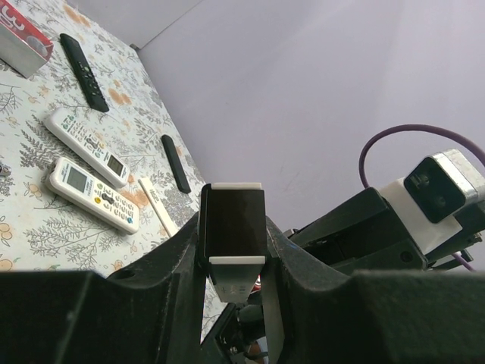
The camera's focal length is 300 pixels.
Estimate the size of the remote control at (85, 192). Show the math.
Real size ≈ 13.1 cm
Endpoints: (50, 168), (138, 227)
Apparent size = √((138 − 50)² + (227 − 168)²) = 106 px
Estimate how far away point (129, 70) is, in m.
0.74
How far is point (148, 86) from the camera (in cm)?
80.6
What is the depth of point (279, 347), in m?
0.07
